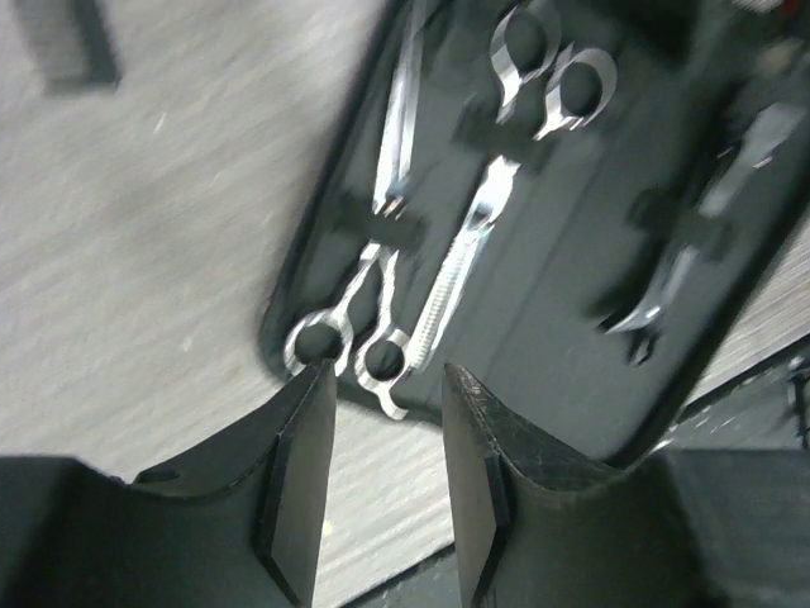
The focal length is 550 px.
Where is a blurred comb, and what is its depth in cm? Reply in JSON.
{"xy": [70, 44], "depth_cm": 17.3}
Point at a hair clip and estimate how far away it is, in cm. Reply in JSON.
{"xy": [676, 253], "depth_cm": 23.4}
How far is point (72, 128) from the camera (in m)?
0.183
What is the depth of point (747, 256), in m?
0.251
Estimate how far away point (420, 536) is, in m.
0.294
